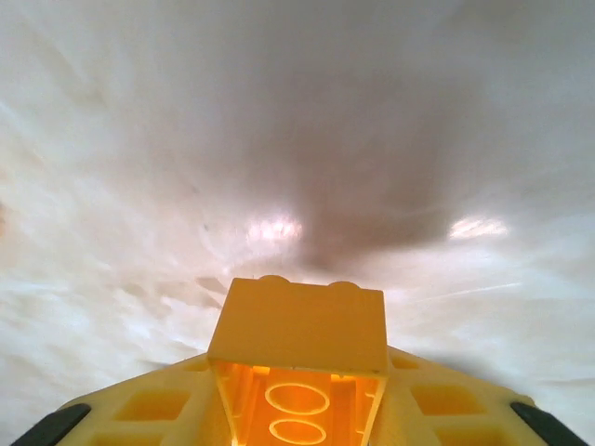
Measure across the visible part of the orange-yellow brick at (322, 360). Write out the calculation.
True size: about 3.3 cm
Endpoints: (210, 360), (387, 360)
Apparent size = 387 - 210 = 177 px
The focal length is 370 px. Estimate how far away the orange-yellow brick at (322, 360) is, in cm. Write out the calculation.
Distance from the camera = focal length * true size / apparent size = 370 * 3.3 / 177 = 6.9 cm
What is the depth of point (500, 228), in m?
0.09
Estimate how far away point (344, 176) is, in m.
0.10
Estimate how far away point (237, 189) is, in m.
0.11
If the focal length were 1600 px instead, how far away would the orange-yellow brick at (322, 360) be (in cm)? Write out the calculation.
Distance from the camera = focal length * true size / apparent size = 1600 * 3.3 / 177 = 29.8 cm
